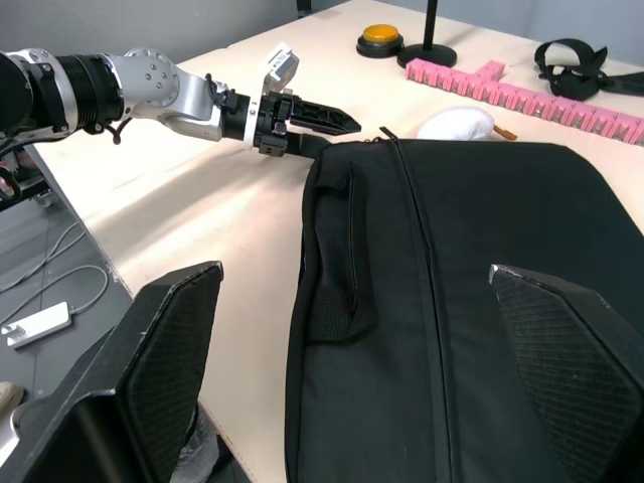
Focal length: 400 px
- Guess how far the point at (x=366, y=173) is from the lens. Report lengths in meters. Roughly is fine.
- Estimated at 0.39 m.
- From this vantage point, how far off is the point at (x=343, y=184), in meters? Roughly is fine.
- About 0.36 m.
- Which is at less depth: the point at (x=456, y=55) or the point at (x=564, y=430)?
- The nearer one is the point at (x=564, y=430).
- How far back from the lens is the point at (x=178, y=304), in meters? Roughly is fine.
- 0.08 m from the camera.
- I'd like the distance from the camera to the point at (x=270, y=158). Report lengths in meters. Roughly is fine.
- The camera is 0.48 m from the point at (x=270, y=158).
- How far are the point at (x=244, y=161) and the point at (x=456, y=55) from each other, in meters? Roughly is fine.
- Roughly 0.42 m.
